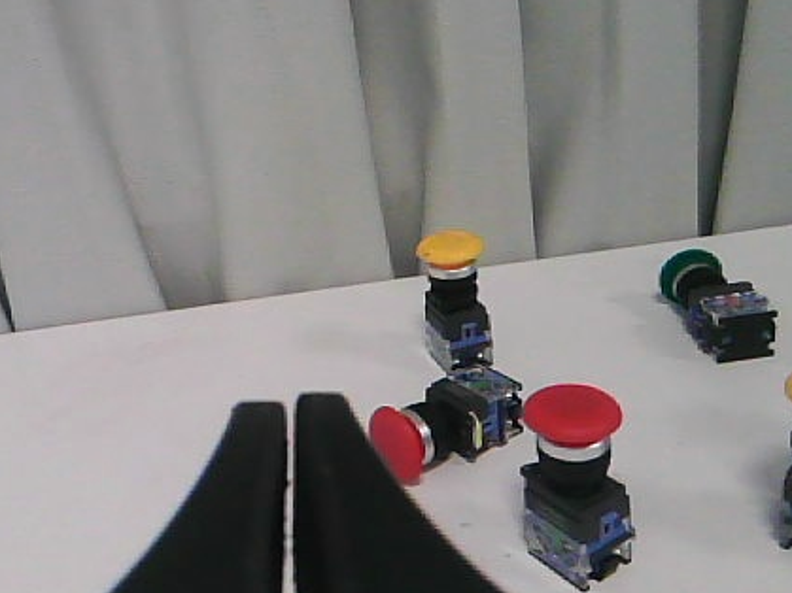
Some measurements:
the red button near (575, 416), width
3.6 cm
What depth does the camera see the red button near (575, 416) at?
36.1 cm
